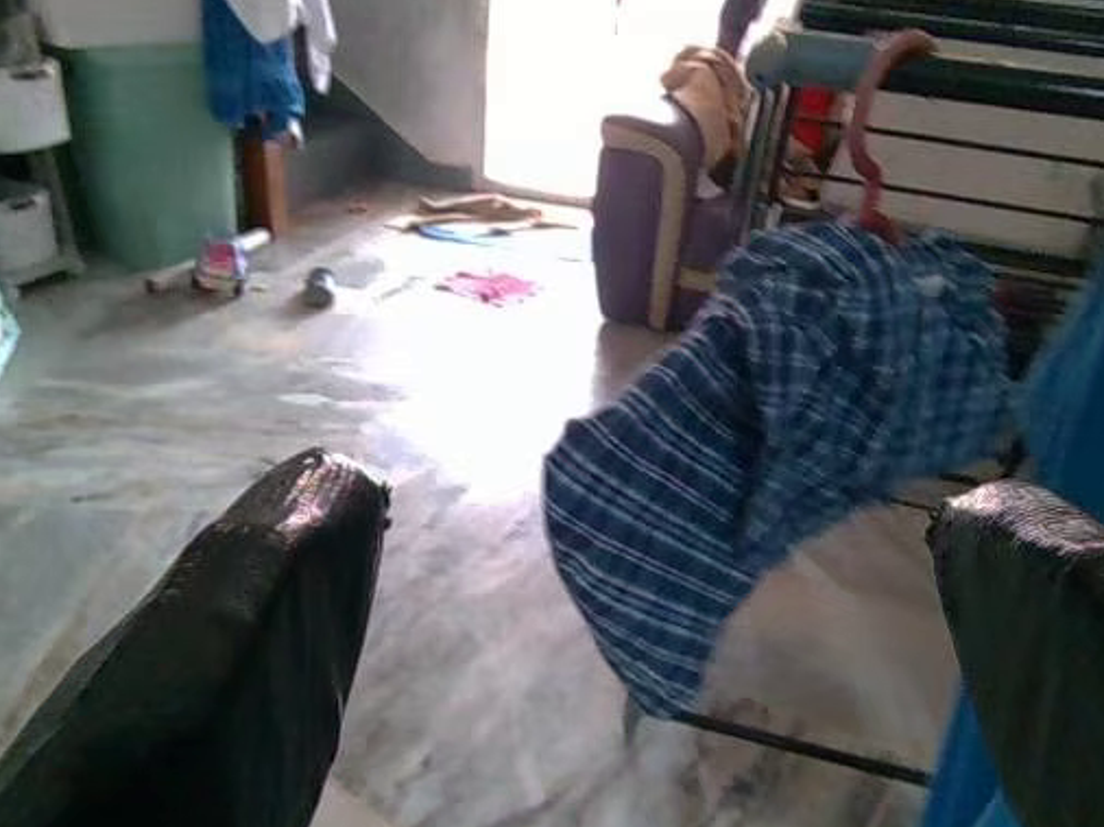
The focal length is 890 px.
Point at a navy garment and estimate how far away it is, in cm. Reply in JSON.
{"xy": [841, 369], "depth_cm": 51.9}
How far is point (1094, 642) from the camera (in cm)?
7.3
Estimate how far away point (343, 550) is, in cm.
8.4
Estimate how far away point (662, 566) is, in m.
0.54
